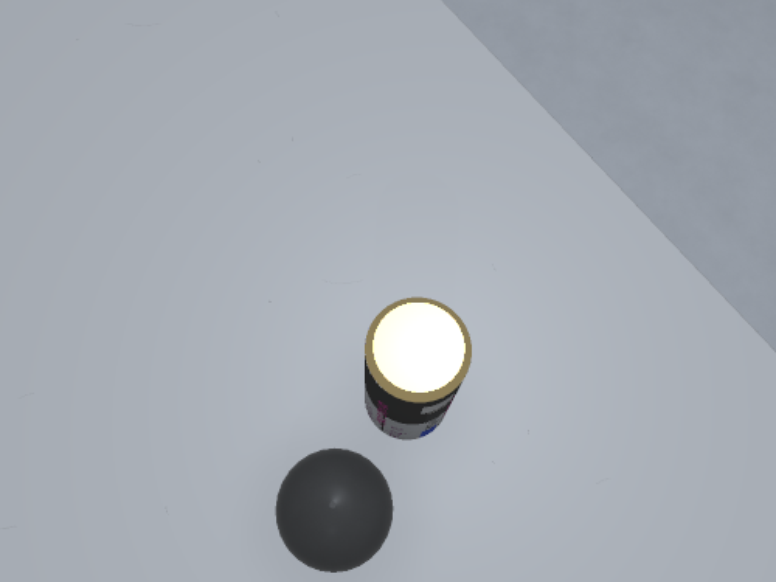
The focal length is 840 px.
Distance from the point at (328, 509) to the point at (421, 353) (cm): 10.7
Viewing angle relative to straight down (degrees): 18
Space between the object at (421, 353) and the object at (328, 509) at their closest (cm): 2.2
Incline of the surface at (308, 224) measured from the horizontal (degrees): 0
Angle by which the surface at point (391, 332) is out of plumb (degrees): 90
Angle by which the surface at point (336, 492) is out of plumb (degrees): 79
